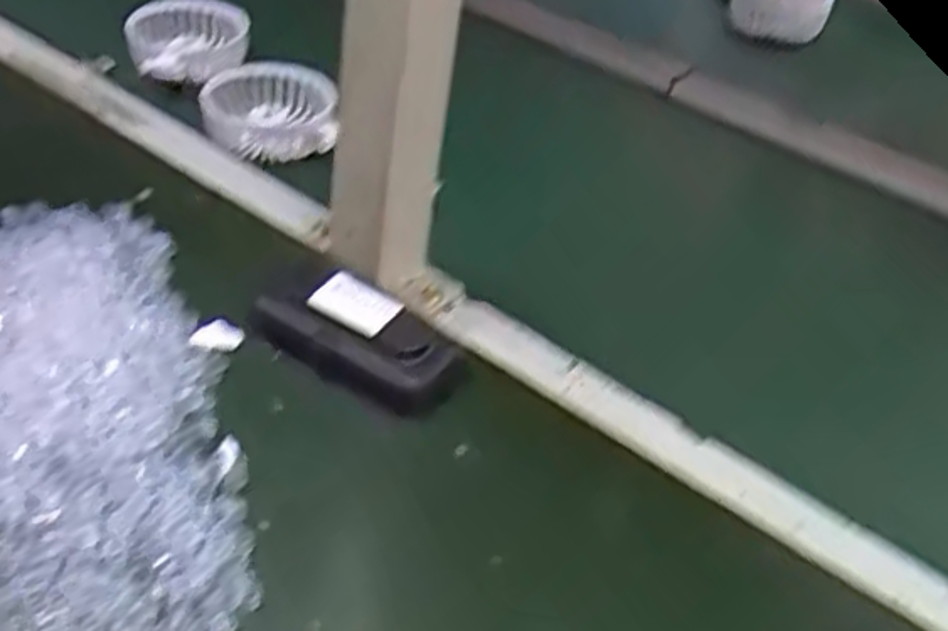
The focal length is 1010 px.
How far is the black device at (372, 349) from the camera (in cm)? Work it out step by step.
Endpoints: (273, 290), (449, 396)
Real size ≈ 10.2 cm
Size in the image = √((449 - 273)² + (396 - 290)²) = 205 px
Depth = focal length × real size / size in the image = 1010 × 10.2 / 205 = 50.3 cm
